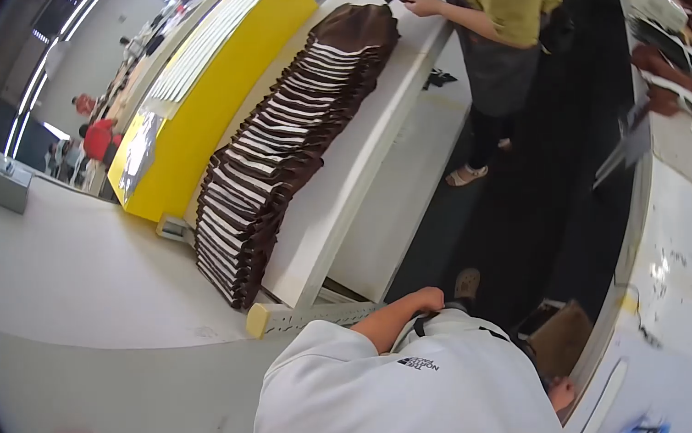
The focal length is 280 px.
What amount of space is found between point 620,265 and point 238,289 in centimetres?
106.6

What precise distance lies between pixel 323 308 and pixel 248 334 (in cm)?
26.7

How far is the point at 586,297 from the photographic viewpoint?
46.86 inches

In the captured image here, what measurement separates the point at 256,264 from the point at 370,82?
53.8cm

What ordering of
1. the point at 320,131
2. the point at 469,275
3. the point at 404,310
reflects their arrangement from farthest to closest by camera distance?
the point at 469,275 → the point at 320,131 → the point at 404,310

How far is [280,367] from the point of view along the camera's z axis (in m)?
0.261

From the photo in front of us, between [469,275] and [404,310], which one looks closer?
[404,310]

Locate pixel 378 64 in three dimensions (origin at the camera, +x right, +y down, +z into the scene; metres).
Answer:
(0.077, -0.411, 0.684)

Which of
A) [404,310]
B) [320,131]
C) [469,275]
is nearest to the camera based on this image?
[404,310]

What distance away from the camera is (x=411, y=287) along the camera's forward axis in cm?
128.1

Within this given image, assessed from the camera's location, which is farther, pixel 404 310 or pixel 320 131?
pixel 320 131

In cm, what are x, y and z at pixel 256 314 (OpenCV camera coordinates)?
(-19.7, 20.6, 56.3)

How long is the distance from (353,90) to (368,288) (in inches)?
33.85

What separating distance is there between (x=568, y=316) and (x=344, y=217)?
804mm

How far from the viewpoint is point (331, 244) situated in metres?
0.688

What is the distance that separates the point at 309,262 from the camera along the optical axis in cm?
66.3

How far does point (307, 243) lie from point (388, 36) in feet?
1.978

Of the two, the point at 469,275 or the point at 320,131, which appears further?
the point at 469,275

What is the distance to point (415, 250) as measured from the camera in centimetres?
129.7

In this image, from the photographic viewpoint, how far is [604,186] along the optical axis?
3.163ft

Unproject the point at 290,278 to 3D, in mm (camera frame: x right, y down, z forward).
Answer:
(-137, 149, 670)

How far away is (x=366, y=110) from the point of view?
704mm

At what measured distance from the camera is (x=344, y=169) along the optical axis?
0.695m
